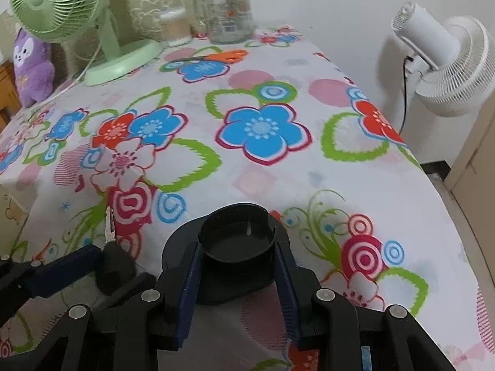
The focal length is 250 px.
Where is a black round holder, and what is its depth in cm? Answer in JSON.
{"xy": [238, 236], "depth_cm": 13.0}
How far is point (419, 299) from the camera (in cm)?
10.1
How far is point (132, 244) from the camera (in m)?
0.152
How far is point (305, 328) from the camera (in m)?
0.067
